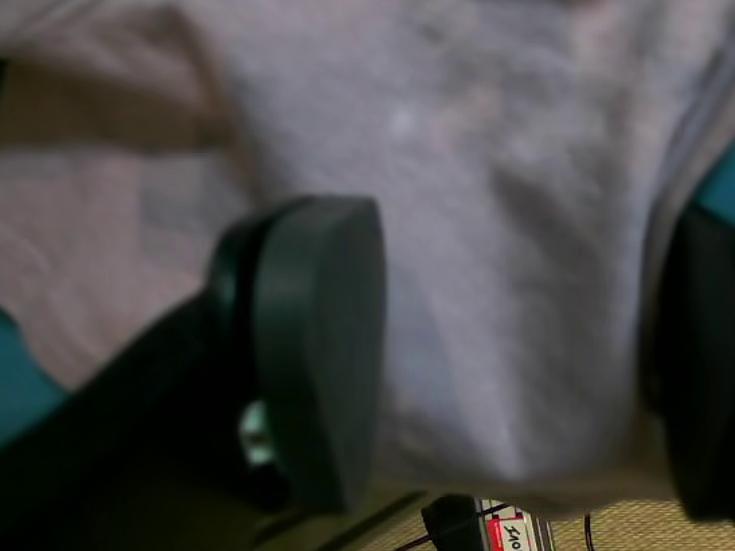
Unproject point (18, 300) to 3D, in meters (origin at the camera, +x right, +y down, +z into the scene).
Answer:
(-0.058, 0.004, 0.141)

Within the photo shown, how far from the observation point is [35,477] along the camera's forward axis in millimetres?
66

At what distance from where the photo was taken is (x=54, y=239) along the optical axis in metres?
0.138

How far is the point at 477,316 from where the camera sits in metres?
0.091

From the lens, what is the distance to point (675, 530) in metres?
0.773

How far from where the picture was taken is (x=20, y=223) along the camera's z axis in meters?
0.141

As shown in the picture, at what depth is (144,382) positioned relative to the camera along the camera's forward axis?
0.077 meters

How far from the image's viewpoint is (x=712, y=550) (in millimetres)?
752

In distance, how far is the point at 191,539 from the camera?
0.261 feet

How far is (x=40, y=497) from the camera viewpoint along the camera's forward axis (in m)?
0.064
